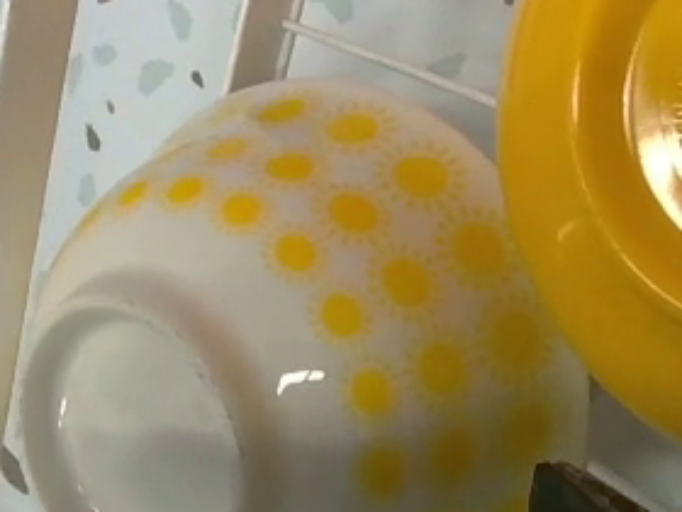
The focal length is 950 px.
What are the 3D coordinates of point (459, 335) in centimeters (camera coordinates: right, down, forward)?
(1.9, 1.3, 15.3)

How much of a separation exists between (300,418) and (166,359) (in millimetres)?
24

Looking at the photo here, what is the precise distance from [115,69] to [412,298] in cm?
19.4

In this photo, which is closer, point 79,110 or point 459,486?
point 459,486

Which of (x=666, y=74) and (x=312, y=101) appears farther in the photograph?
(x=312, y=101)

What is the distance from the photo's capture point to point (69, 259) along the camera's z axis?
0.171 metres

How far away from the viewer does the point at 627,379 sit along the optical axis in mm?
124

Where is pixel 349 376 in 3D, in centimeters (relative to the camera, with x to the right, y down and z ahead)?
(0.1, 1.9, 14.5)

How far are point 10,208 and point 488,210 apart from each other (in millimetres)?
87

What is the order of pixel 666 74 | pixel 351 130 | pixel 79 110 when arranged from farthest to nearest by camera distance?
pixel 79 110 > pixel 351 130 > pixel 666 74

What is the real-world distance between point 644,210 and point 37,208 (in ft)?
0.389

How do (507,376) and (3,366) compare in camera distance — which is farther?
(3,366)

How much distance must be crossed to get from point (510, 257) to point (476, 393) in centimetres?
2.5

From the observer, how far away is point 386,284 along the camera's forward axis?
15.0cm

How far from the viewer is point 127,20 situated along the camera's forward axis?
12.04 inches

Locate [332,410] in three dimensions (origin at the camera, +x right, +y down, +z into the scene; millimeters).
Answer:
(-1, 24, 144)

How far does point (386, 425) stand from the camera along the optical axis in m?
0.145

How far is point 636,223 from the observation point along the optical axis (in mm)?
102

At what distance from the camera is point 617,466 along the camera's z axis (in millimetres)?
214

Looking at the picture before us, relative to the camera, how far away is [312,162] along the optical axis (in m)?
0.163

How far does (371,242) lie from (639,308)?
0.052 m

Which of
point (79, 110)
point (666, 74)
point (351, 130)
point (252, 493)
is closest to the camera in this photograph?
point (666, 74)

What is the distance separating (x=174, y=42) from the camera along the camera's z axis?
294mm
